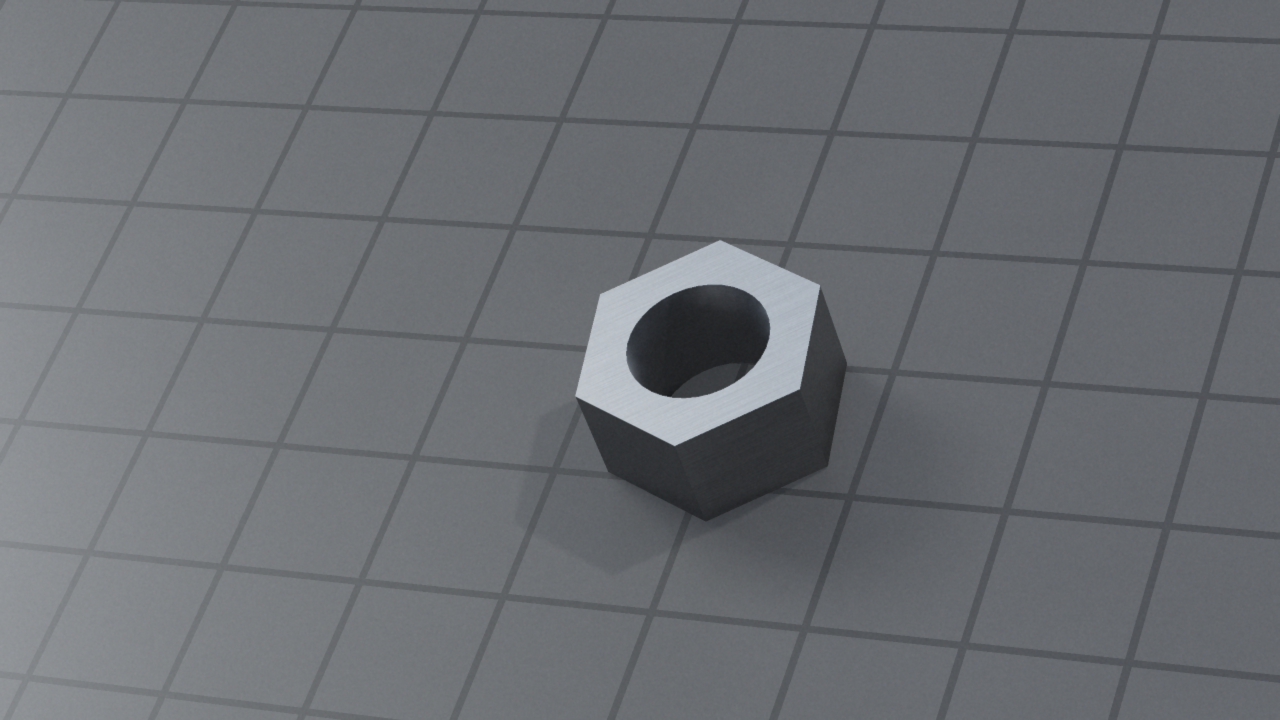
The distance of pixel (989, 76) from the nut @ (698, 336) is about 7.8 centimetres.
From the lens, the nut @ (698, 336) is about 62.7 centimetres away.
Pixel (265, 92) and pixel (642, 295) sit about 12.3 centimetres from each other.
